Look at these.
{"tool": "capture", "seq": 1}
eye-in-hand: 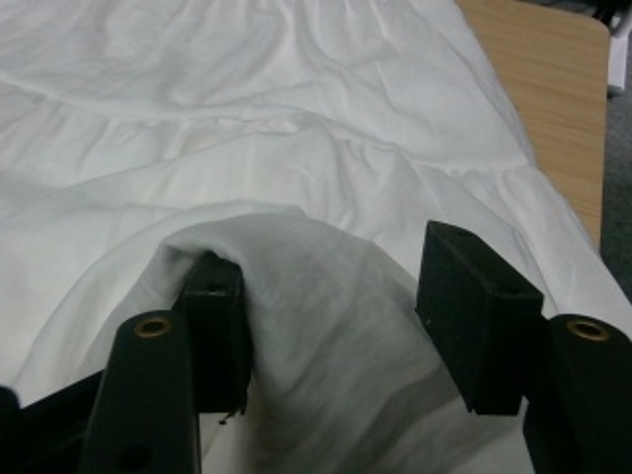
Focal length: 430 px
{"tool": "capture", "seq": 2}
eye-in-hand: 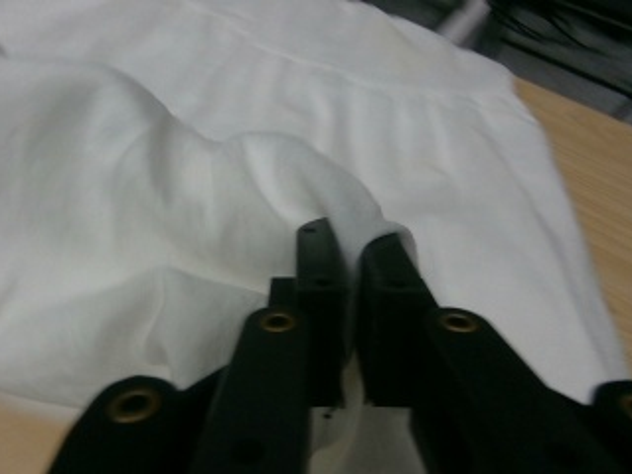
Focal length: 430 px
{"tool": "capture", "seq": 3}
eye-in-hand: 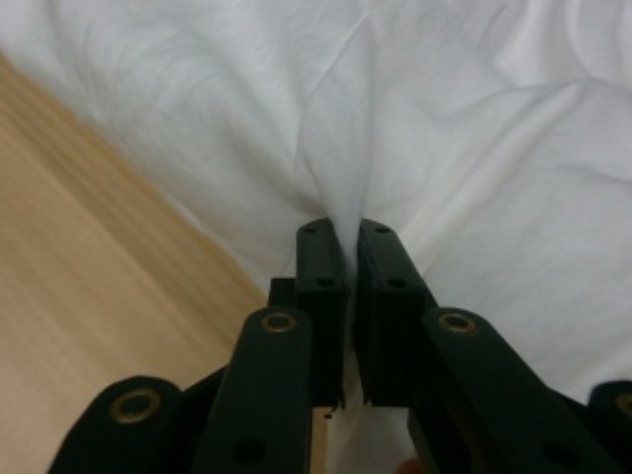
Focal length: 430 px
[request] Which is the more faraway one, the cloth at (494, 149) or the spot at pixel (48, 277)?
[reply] the cloth at (494, 149)
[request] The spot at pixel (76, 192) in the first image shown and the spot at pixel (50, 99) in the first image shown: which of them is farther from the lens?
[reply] the spot at pixel (50, 99) in the first image shown
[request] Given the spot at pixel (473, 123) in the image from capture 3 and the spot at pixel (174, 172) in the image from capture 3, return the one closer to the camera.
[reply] the spot at pixel (174, 172) in the image from capture 3
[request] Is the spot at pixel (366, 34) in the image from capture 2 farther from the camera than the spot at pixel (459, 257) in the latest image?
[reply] yes
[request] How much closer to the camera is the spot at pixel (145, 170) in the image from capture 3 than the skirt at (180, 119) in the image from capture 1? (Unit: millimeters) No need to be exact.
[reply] 129 mm
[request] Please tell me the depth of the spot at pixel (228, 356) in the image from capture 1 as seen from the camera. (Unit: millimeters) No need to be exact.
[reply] 77 mm
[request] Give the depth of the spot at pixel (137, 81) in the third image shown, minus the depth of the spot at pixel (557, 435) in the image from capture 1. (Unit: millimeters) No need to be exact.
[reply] 96 mm
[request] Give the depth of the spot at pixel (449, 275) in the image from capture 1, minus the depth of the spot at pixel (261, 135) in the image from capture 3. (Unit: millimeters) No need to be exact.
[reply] -62 mm
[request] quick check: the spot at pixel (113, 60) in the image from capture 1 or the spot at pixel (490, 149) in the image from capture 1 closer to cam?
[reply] the spot at pixel (490, 149) in the image from capture 1
